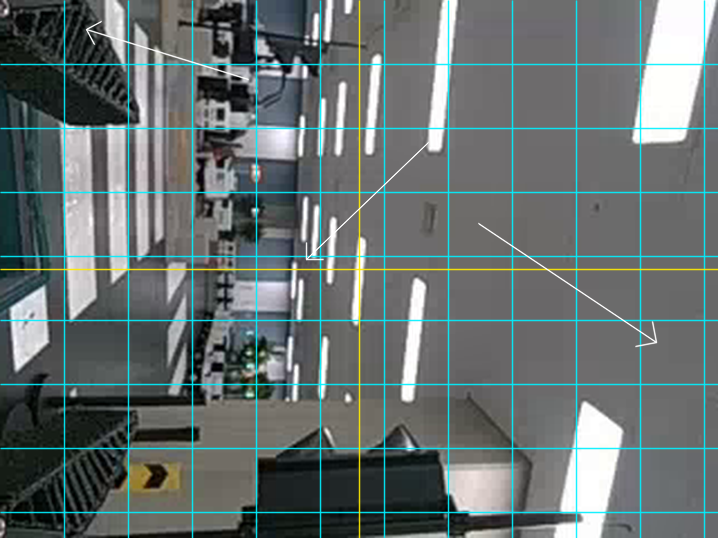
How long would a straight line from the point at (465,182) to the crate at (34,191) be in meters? ~3.53 meters.
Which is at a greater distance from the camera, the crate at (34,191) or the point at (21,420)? The point at (21,420).
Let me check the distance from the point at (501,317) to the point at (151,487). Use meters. ~2.24 meters.
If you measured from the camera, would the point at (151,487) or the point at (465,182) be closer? The point at (151,487).
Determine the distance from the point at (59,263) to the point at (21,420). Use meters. ~0.94 meters.
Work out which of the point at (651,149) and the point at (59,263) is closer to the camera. The point at (651,149).
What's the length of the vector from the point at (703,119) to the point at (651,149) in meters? ~0.23 meters.
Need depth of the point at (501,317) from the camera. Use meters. ~3.17 meters.
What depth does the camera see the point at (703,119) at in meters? ~1.83 meters.
